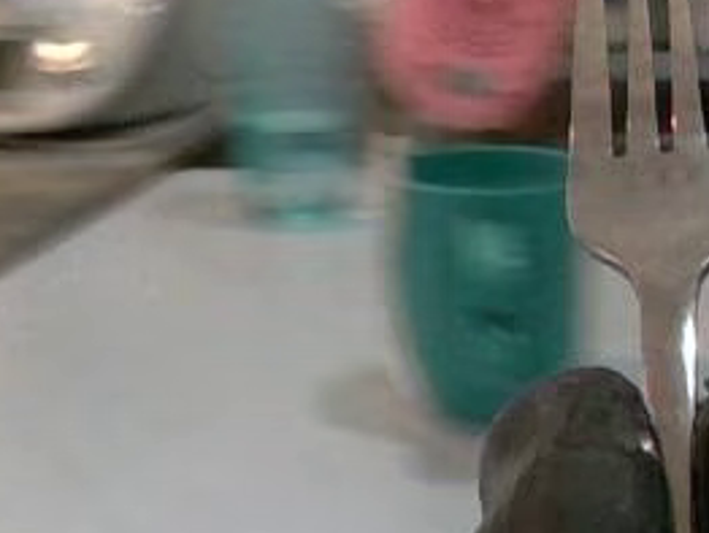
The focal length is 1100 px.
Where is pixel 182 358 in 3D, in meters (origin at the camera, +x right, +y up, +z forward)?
(-0.073, -0.041, 0.504)

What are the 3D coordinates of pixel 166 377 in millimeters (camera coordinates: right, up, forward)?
(-77, -48, 485)

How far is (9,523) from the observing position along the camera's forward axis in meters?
0.372

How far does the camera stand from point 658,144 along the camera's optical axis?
125 mm

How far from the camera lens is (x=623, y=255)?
4.63 inches

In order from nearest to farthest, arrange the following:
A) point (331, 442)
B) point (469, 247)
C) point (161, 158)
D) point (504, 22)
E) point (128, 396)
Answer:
point (469, 247) → point (331, 442) → point (128, 396) → point (504, 22) → point (161, 158)

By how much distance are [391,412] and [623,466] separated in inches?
14.16

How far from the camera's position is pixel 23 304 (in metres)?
0.597

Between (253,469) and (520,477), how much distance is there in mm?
326

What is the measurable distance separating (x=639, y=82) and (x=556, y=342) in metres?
0.262

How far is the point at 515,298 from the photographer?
1.187 feet

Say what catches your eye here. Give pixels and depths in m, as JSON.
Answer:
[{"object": "fork", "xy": [661, 160], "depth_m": 0.124}]

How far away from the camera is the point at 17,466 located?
414 mm

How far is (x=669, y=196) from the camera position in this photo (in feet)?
0.397

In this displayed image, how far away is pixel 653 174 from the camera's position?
12.4cm

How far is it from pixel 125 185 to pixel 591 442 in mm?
801

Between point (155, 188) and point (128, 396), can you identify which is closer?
point (128, 396)

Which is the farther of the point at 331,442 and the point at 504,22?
the point at 504,22
